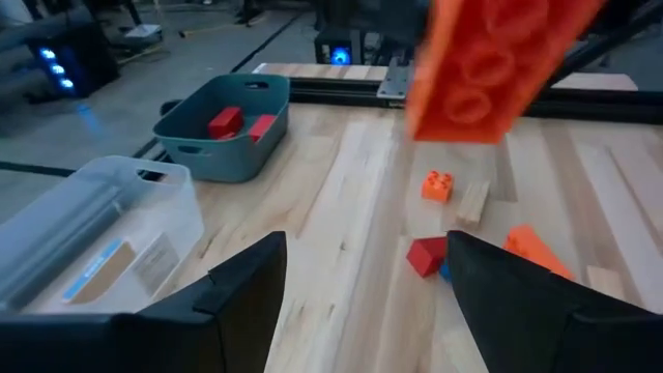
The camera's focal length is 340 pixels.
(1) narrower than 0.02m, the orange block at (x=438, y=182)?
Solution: nope
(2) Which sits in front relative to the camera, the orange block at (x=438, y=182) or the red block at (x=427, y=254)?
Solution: the red block
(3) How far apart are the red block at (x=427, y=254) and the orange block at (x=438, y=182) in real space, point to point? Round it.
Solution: 5in
